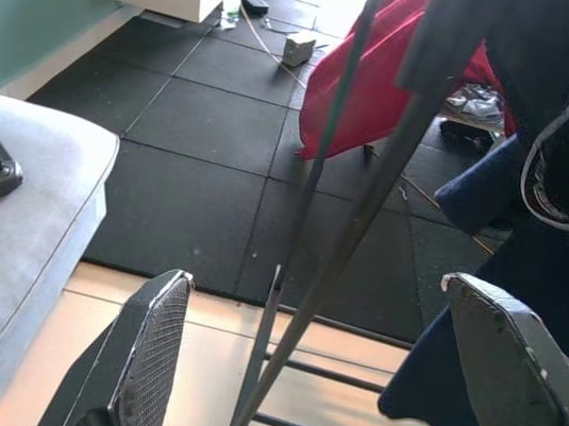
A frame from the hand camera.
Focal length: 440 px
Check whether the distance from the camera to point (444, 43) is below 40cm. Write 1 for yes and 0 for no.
1

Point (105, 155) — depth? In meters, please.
0.745m

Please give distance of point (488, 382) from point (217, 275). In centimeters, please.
91.2cm

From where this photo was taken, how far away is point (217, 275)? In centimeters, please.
97.0cm

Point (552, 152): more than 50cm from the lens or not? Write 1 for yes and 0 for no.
0

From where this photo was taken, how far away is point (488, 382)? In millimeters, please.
86mm

